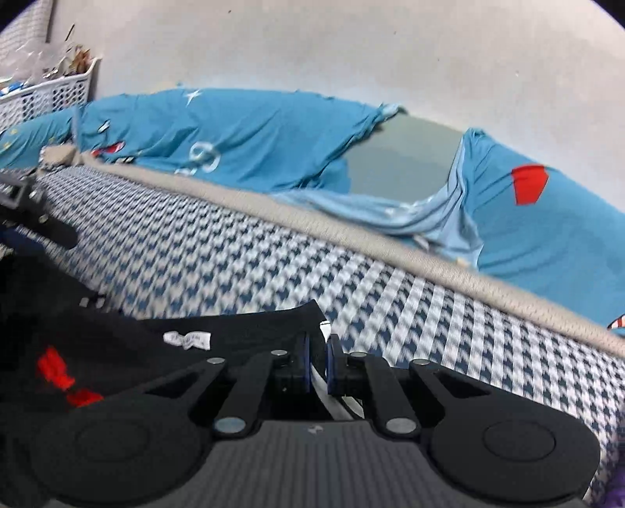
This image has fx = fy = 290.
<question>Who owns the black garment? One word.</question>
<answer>Unknown</answer>
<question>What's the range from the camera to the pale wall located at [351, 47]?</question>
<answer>That's 357 mm.</answer>
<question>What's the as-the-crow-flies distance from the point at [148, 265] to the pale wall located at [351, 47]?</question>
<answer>Roughly 430 mm.</answer>
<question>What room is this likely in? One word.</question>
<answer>Bedroom</answer>
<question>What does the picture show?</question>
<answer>A black gripper holds a black garment in front of a patterned mattress, with blue printed fabric and a pale wall behind it.</answer>
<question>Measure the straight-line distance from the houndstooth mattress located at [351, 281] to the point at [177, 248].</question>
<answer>Roughly 202 mm in a straight line.</answer>
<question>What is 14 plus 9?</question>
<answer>It's 23</answer>
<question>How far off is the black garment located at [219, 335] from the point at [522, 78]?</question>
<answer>That's roughly 493 mm.</answer>
